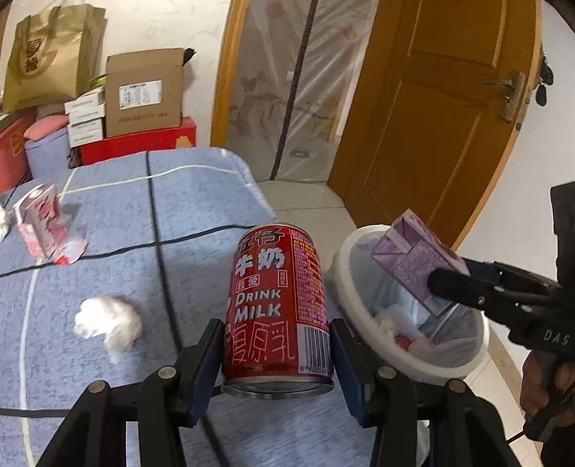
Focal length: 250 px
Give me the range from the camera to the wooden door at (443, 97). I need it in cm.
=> 69.6 centimetres
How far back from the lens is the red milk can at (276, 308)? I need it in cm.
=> 9.9 centimetres
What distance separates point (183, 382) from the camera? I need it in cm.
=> 6.6 centimetres
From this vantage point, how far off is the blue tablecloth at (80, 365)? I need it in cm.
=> 12.0 centimetres
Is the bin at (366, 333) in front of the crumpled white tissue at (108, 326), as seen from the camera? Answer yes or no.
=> no
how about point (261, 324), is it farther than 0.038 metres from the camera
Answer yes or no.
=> yes
